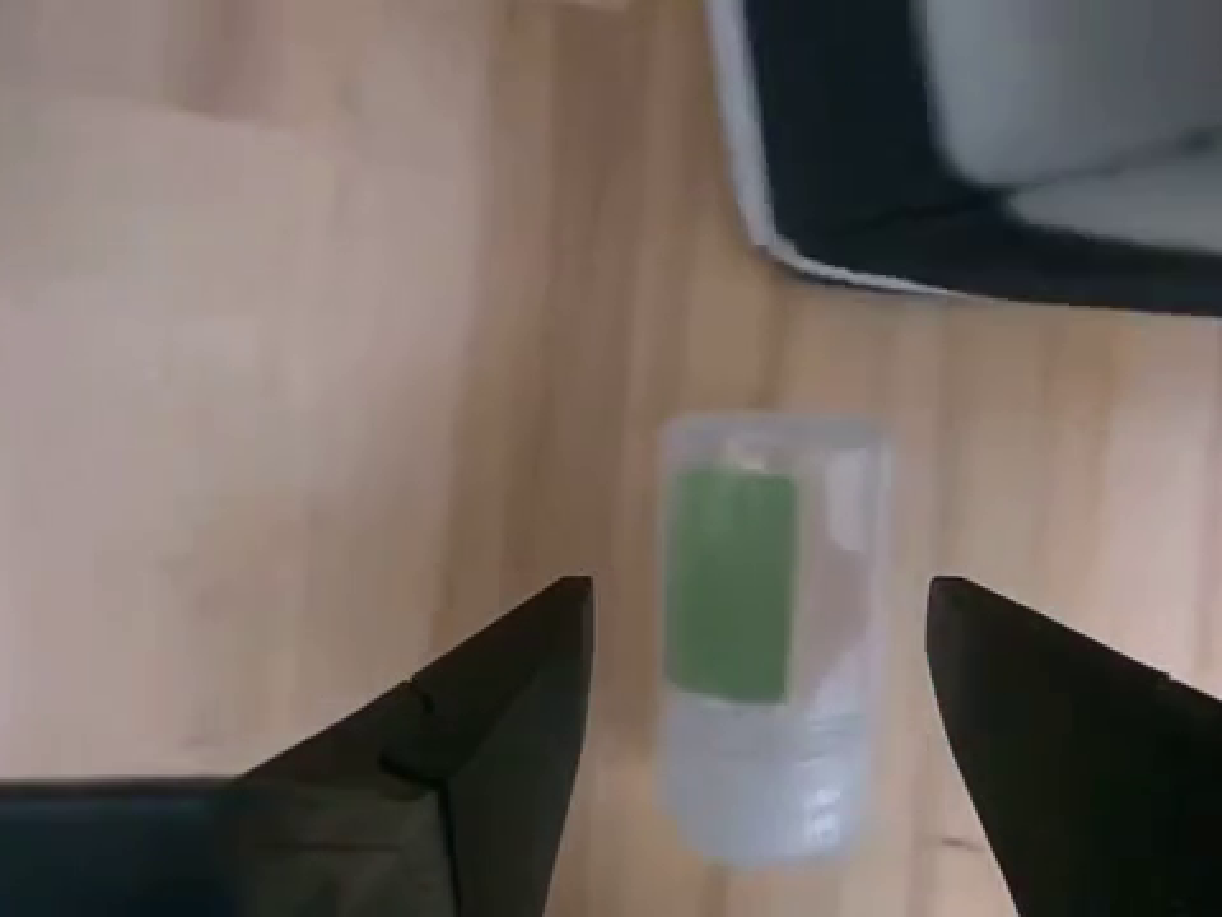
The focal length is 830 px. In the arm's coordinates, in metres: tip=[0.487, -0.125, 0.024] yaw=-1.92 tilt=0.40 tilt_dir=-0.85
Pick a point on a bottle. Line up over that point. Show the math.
Bottle: pixel (772, 475)
Spot straight below the gripper: (759, 593)
Gap right in the image ~ 0.002 m
Gap up in the image ~ 0.017 m
Image right, in the arm's axes = (cos(yaw), sin(yaw)) = (cos(-1.92), sin(-1.92)) = (-0.342, -0.940)
Image up, in the arm's axes = (-sin(yaw), cos(yaw)) = (0.940, -0.342)
Move = gap right * image right + gap up * image up = 0.002 * (-0.342, -0.940) + 0.017 * (0.940, -0.342) = (0.015, -0.008) m
Target = tip + move = (0.487, -0.125) + (0.015, -0.008) = (0.502, -0.133) m
Distance to move = sqrt(0.015**2 + (-0.008)**2) = 0.017 m
Lined up before moving (within 0.02 m)? 0.017 < 0.02, so yes
